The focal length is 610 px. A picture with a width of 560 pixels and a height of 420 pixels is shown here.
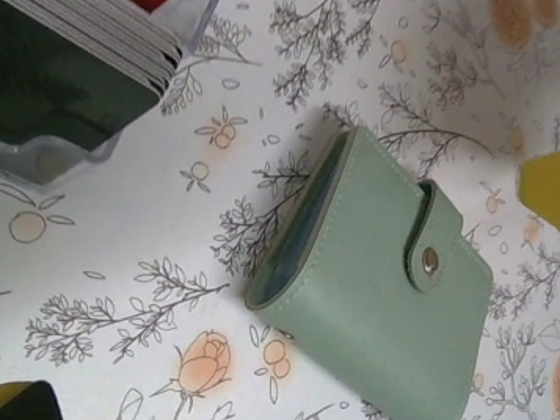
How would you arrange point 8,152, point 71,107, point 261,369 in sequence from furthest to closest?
point 261,369, point 8,152, point 71,107

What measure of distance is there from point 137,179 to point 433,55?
15.1cm

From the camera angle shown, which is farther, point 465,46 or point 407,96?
point 465,46

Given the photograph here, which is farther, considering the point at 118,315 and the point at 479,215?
the point at 479,215

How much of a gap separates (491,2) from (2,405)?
0.28m

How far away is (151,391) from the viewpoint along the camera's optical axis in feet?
0.58

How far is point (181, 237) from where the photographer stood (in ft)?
0.60

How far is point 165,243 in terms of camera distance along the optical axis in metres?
0.18

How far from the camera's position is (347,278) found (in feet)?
0.64

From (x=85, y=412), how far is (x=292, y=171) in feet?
0.32

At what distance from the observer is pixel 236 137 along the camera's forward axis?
19.6cm

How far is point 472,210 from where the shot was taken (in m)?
0.28

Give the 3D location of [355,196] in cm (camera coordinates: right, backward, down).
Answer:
(2.5, -20.1, -0.5)

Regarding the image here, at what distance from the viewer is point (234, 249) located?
19.5cm

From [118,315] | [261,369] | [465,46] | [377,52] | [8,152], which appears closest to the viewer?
[8,152]

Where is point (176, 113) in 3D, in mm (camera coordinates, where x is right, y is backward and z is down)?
(-31, -184, -29)

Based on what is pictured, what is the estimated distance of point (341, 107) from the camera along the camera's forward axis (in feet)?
0.74

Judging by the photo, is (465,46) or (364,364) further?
(465,46)

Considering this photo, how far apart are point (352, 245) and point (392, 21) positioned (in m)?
0.10

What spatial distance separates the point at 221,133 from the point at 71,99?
73 mm

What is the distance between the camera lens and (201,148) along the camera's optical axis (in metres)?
0.19

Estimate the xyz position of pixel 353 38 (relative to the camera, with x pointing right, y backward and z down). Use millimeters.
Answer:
(28, -232, -66)

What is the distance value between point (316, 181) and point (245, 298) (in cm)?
4.6
